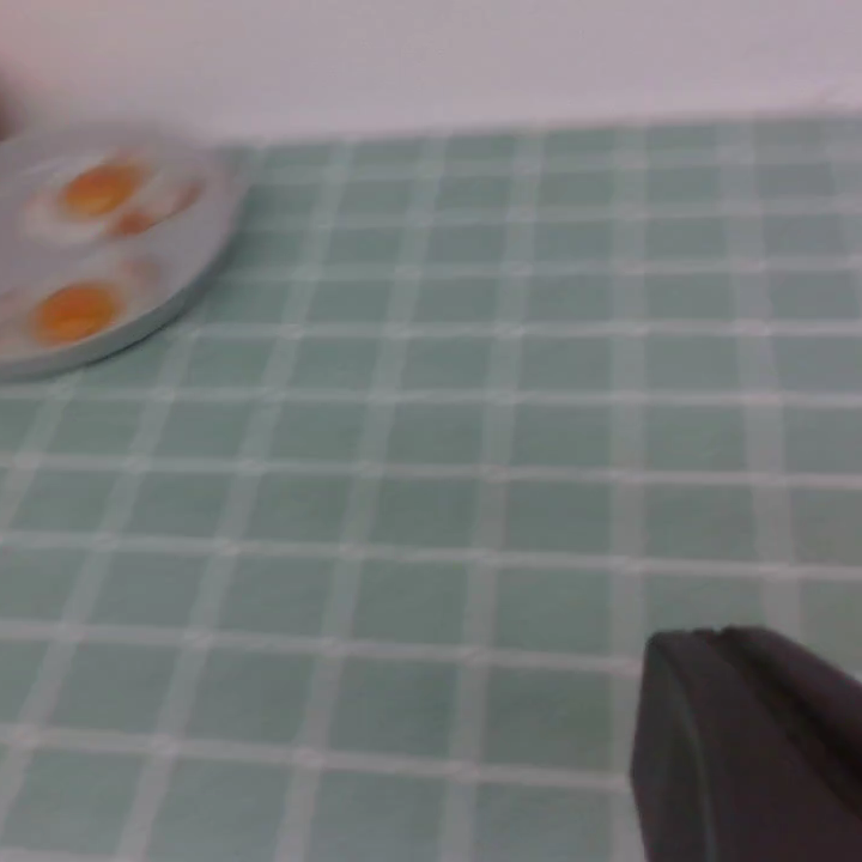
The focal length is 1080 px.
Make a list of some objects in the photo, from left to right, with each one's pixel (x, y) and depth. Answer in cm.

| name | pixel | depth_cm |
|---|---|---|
| fried egg | [77, 205] | 56.6 |
| orange fruit | [79, 310] | 50.2 |

